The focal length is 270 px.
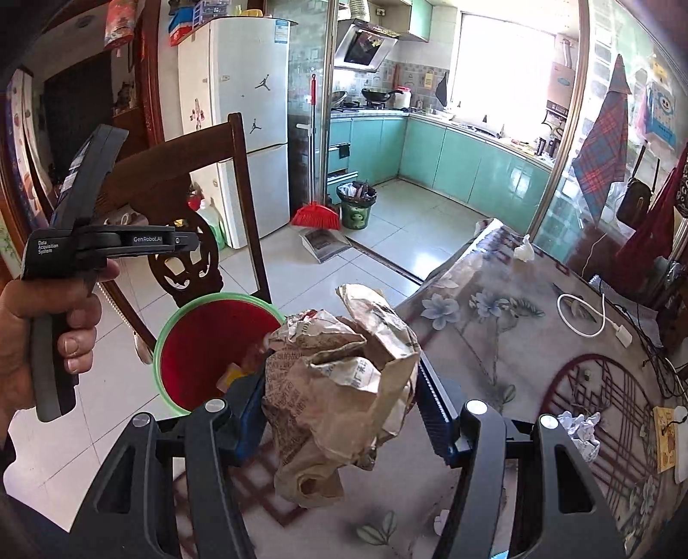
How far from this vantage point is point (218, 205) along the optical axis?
1.452m

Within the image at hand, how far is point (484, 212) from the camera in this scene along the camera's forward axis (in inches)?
90.70

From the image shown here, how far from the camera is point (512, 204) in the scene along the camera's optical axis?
204.7 centimetres

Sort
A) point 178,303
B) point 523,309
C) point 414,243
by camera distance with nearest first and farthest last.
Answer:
1. point 523,309
2. point 178,303
3. point 414,243

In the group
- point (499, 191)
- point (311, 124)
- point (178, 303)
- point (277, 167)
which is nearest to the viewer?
point (178, 303)

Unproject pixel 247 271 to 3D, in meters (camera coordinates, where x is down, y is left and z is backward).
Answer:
(-0.113, 0.586, -1.508)

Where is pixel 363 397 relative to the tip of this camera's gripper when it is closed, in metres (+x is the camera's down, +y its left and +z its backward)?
(-0.002, -0.005, 0.050)

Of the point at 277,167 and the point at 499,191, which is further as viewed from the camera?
the point at 499,191

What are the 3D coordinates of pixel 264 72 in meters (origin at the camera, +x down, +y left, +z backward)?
(-1.178, 0.434, -1.017)

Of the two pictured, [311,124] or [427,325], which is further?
[311,124]

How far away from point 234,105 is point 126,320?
120.0 cm

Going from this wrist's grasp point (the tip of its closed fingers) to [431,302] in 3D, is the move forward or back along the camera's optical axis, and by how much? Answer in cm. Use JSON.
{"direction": "forward", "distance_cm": 23.6}

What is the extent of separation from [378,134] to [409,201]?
69.4 centimetres

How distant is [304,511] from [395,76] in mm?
3684

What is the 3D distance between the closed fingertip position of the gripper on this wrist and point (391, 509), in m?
0.174

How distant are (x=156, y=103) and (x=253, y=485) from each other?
1.960m

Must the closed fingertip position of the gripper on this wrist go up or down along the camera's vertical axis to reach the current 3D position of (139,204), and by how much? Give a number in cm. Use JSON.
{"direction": "up", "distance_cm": 20.0}

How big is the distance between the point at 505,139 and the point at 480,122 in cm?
34.1

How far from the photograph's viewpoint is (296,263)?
1.580 m

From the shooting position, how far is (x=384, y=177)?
2562 millimetres

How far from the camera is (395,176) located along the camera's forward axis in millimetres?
2709

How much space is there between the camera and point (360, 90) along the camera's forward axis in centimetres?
224.7

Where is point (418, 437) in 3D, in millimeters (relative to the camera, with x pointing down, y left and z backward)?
(149, -74, -230)

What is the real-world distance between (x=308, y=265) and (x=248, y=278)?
37.1 centimetres

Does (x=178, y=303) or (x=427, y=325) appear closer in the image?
(x=427, y=325)

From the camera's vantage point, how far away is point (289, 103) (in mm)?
1409

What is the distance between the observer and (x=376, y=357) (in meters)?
0.092
